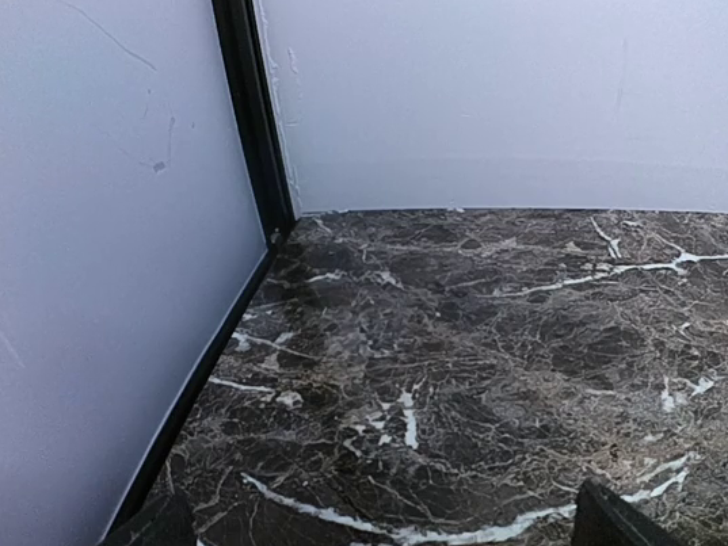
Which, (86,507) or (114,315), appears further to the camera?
(114,315)

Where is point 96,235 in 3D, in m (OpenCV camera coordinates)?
(-0.162, -0.023, 0.251)

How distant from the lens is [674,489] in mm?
173

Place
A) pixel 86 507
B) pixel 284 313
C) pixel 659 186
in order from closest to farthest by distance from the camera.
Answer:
pixel 86 507
pixel 284 313
pixel 659 186

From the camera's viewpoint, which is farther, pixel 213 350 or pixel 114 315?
pixel 213 350

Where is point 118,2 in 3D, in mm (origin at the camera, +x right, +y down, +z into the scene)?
(-168, -185, 251)

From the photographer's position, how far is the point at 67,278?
22.6cm

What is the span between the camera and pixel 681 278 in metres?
0.303

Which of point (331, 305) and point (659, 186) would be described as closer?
point (331, 305)

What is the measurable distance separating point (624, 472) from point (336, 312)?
0.700 ft

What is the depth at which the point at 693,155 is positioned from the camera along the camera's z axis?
0.379 meters

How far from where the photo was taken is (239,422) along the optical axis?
9.94 inches

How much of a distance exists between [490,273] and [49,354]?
11.81 inches

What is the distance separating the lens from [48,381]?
20.5 cm

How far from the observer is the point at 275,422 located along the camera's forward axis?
25.0 centimetres

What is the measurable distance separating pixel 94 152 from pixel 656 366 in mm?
366

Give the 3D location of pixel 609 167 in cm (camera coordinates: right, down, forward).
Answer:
(24.3, -10.5, 41.0)

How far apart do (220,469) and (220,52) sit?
364 millimetres

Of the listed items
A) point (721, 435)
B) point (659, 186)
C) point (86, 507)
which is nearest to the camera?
point (721, 435)

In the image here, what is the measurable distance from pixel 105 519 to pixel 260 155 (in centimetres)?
35.8

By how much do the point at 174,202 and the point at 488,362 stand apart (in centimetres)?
25.3

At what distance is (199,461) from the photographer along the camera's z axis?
230 mm

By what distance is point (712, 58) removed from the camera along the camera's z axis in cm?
32.4
